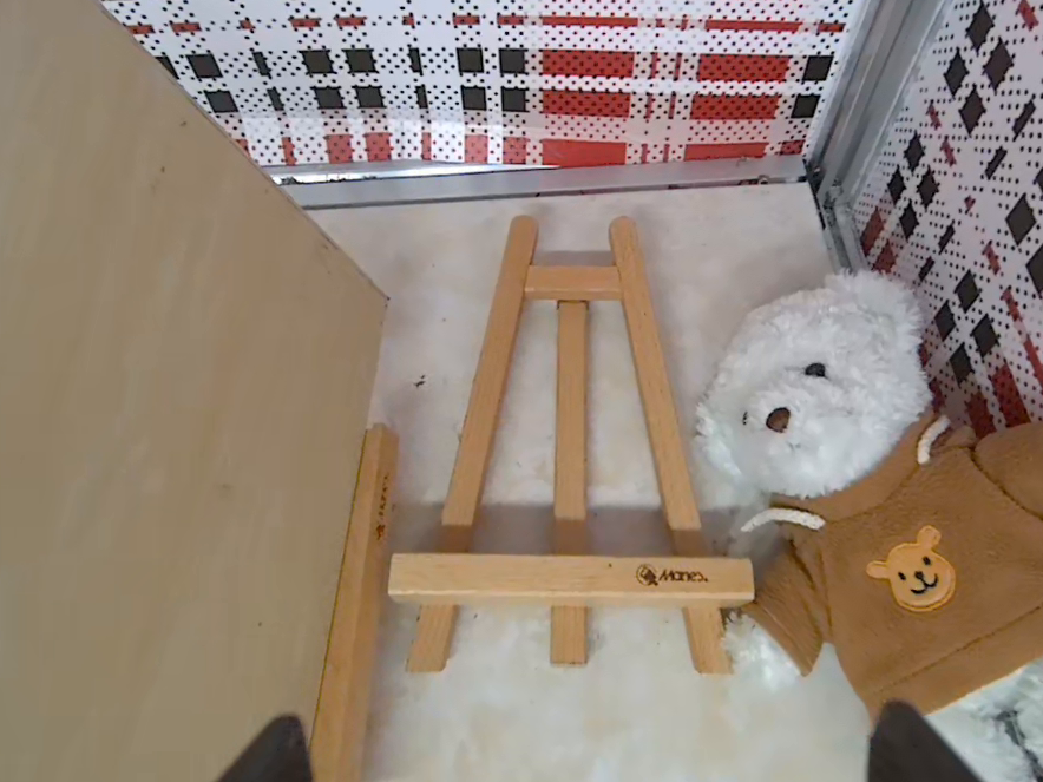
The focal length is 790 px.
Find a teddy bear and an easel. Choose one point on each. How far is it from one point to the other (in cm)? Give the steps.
Teddy bear: at (925, 572), depth ≈ 39.0 cm
Easel: at (697, 582), depth ≈ 41.9 cm
Gap in the image plane ≈ 10.8 cm
Depth gap = 41.9 - 39.0 = 2.9 cm
Distance = √(gap in the image plane² + depth gap²) = √(10.8² + 2.9²) = 11.2 cm
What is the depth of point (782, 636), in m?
0.41
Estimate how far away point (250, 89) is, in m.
0.59
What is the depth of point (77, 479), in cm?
27.9
